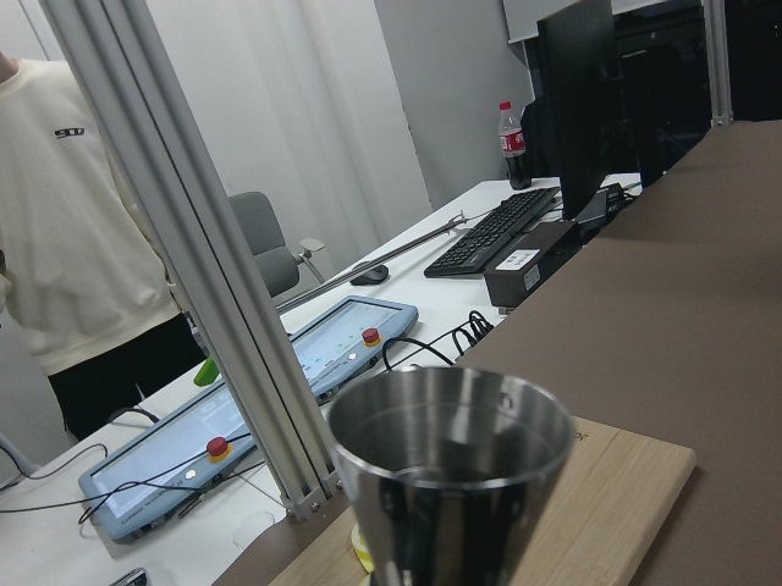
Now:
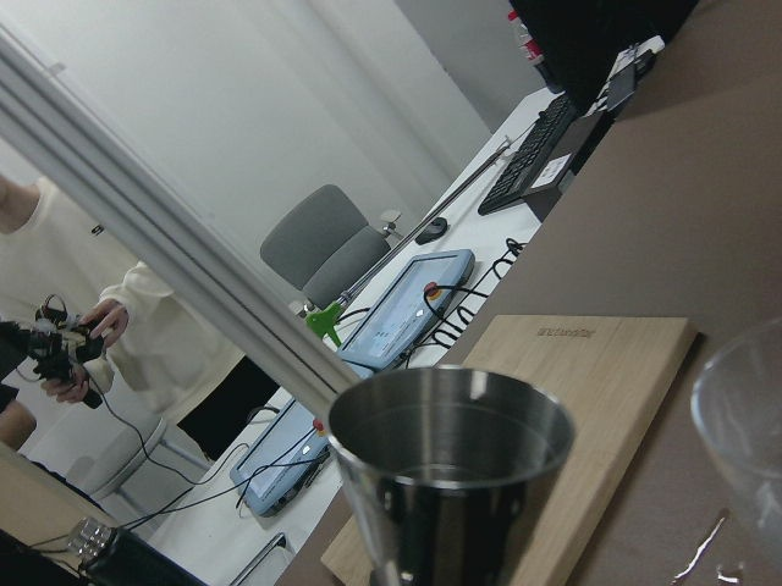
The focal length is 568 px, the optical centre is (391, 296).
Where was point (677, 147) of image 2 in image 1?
[661, 279]
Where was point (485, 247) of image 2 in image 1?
[429, 309]
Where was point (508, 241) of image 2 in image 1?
[473, 313]
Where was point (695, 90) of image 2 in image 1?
[677, 234]
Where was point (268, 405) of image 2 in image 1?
[139, 408]
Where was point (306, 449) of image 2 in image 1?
[190, 474]
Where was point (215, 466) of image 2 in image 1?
[58, 462]
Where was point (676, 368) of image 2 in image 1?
[676, 497]
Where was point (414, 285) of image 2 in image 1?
[344, 324]
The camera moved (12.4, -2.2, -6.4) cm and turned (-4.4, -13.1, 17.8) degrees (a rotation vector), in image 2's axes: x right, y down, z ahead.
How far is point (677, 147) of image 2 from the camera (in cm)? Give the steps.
Match in image 1: (661, 279)
Lens distortion: small
Corrected for the turn = (661, 279) rotated by (4.4, 13.1, -17.8) degrees = (816, 112)
Shift in x = 816 − 677 = 139 px
Pixels from centre = 816 − 391 = 425 px
Depth = (focal length × move right − pixels from centre × move ahead) / shift = (568 × 12.4 − 425 × (-6.4)) / 139 = (7043.2 − (-2720)) / 139 = 9763.2 / 139 = 70.2 cm
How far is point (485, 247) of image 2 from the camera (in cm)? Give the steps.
Match in image 1: (429, 309)
Lens distortion: small
Corrected for the turn = (429, 309) rotated by (4.4, 13.1, -17.8) degrees = (557, 232)
Shift in x = 557 − 485 = 72 px
Pixels from centre = 557 − 391 = 166 px
Depth = (focal length × move right − pixels from centre × move ahead) / shift = (568 × 12.4 − 166 × (-6.4)) / 72 = (7043.2 − (-1062.4)) / 72 = 8105.6 / 72 = 112.6 cm
